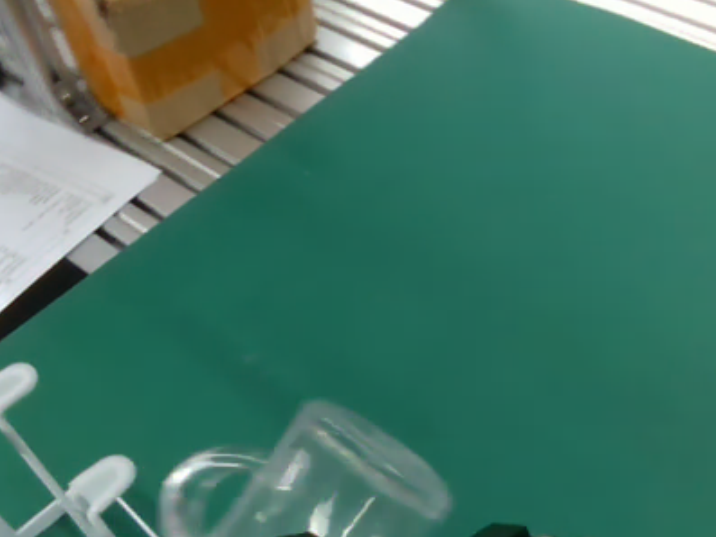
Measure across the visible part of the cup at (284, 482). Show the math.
True size ≈ 17.7 cm
Edge pixels: (165, 482), (442, 482)
Size in the image = 442 − 165 = 277 px
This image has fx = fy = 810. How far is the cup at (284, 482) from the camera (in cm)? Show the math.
Distance = focal length × true size ÷ size in the image = 810 × 17.7 ÷ 277 = 51.8 cm
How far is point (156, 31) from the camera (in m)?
0.652
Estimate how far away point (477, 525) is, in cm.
49.4
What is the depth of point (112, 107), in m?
0.737
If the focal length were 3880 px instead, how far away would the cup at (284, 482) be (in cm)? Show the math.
Distance = focal length × true size ÷ size in the image = 3880 × 17.7 ÷ 277 = 247.9 cm
